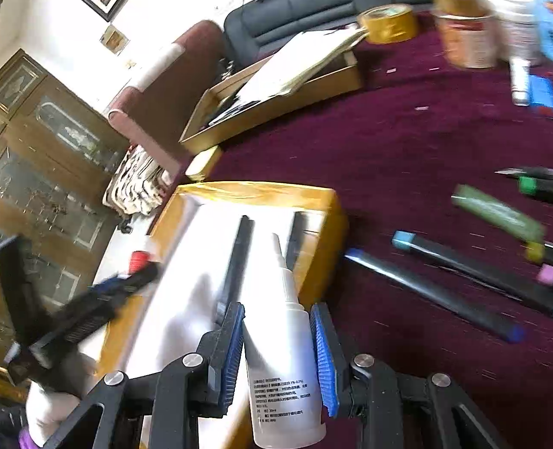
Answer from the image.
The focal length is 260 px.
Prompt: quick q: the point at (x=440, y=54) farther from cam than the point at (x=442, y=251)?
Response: yep

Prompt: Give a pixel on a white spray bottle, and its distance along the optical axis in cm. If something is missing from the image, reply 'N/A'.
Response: (x=285, y=365), 9.2cm

